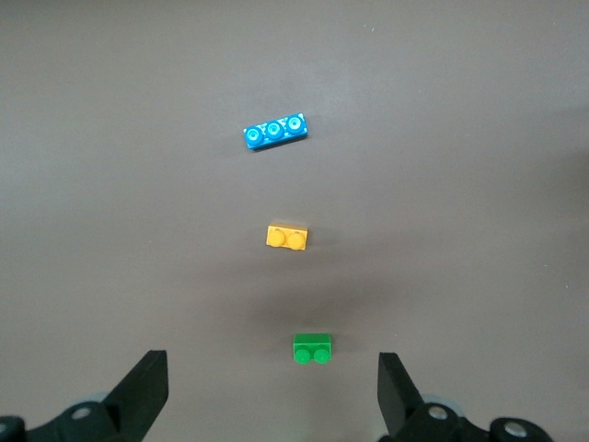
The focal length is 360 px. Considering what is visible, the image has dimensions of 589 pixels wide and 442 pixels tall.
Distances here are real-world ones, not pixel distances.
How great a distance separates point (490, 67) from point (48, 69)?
2.297 feet

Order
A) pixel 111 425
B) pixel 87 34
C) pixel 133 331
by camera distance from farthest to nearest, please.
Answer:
1. pixel 133 331
2. pixel 87 34
3. pixel 111 425

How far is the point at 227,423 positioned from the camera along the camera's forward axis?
666 millimetres

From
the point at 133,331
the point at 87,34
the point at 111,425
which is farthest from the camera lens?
the point at 133,331

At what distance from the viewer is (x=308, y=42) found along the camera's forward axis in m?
0.55

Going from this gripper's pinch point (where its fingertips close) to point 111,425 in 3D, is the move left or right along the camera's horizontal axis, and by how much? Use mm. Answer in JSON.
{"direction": "left", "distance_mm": 44}

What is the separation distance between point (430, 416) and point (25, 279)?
74.3 centimetres

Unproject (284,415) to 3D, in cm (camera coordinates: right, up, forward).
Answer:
(-2.3, -35.5, 66.0)

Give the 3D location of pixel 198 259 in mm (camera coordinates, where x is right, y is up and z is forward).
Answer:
(-170, -59, 614)

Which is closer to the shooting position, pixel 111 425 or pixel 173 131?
pixel 111 425

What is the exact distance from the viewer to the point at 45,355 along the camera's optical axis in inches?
25.72

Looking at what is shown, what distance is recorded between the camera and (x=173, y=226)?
1.985ft

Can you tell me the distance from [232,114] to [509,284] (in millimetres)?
546

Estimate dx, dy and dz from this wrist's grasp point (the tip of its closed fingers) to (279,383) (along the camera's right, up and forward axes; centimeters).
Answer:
(-2.3, -22.7, 48.4)

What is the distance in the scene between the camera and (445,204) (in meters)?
0.59

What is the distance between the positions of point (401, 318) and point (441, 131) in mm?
321

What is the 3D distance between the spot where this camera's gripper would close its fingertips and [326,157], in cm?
45.3

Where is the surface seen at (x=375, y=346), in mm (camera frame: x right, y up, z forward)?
(140, -216, 632)

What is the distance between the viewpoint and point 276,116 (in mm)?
571

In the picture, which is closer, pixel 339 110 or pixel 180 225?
pixel 339 110

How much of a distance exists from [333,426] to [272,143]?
0.53 metres

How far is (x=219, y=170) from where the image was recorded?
1.928 ft

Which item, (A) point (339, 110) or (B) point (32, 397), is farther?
(B) point (32, 397)

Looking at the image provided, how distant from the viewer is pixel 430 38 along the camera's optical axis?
545 mm

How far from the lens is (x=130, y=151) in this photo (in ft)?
1.92

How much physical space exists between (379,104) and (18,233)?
2.134 feet

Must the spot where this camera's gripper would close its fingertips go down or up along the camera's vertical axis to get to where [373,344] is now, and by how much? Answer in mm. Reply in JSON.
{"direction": "down", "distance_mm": 150}
